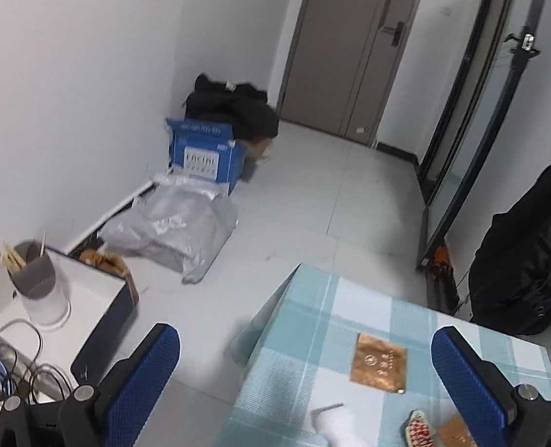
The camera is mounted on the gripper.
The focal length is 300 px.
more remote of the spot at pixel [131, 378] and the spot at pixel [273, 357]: the spot at pixel [273, 357]
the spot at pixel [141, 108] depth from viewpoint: 91cm
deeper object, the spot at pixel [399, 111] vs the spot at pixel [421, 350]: the spot at pixel [399, 111]
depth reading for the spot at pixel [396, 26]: 177cm
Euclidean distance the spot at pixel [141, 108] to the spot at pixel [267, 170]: 80cm
